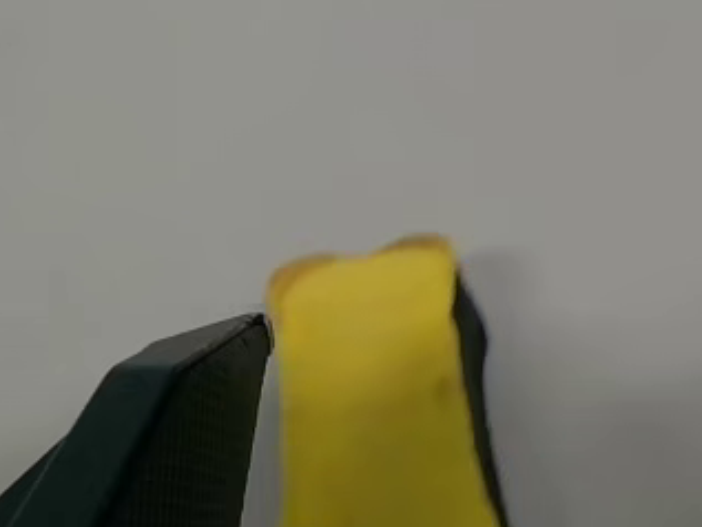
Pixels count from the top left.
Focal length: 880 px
spatial distance the spot at pixel 565,384 to the eraser at 386,457:
1.6 inches
measured depth of the eraser at 386,457:
5.3 inches
farther of the spot at pixel 87,499 and the spot at pixel 415,260:
The spot at pixel 415,260
depth order the spot at pixel 530,260 vs the spot at pixel 658,430 - farther:
The spot at pixel 530,260
